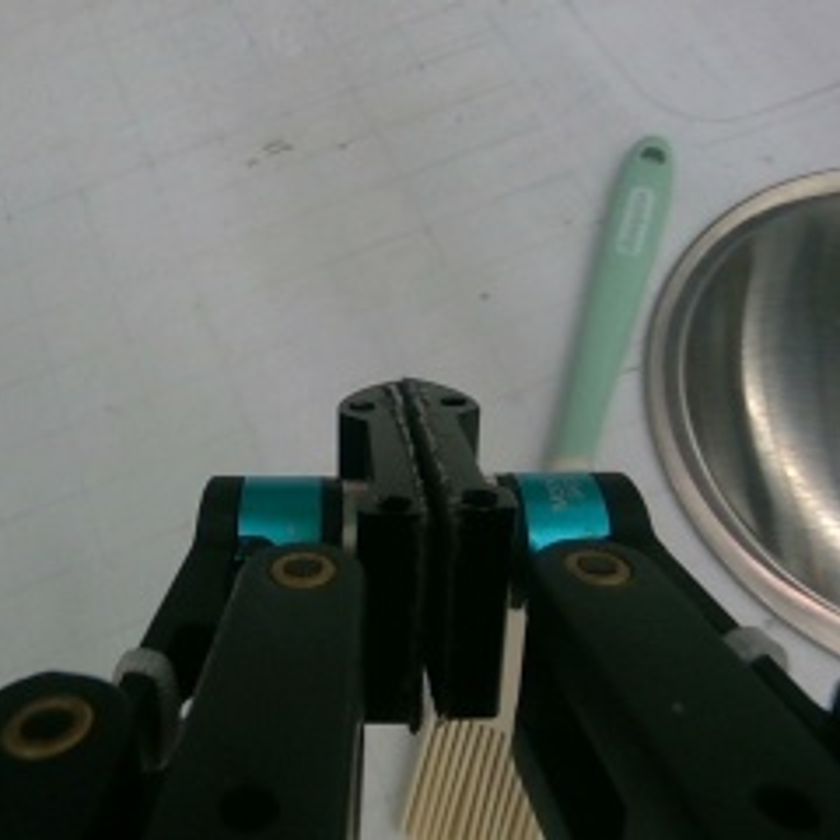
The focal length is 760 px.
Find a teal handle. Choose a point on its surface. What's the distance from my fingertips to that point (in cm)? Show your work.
Where the fingertips would meet: pixel (382, 462), depth ≈ 11.2 cm
Teal handle: pixel (645, 183), depth ≈ 22.2 cm
Ahead = object depth - fingertip depth = 22.2 - 11.2 = 11.0 cm
Right of the fingertips ≈ 8.6 cm
Down from the fingertips ≈ -7.5 cm
Distance = √(ahead² + right² + down²) = √(11.0² + 8.6² + (-7.5)²) = 15.8 cm
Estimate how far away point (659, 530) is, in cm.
19.1
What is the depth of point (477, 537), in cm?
7.4
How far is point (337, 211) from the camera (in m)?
0.23
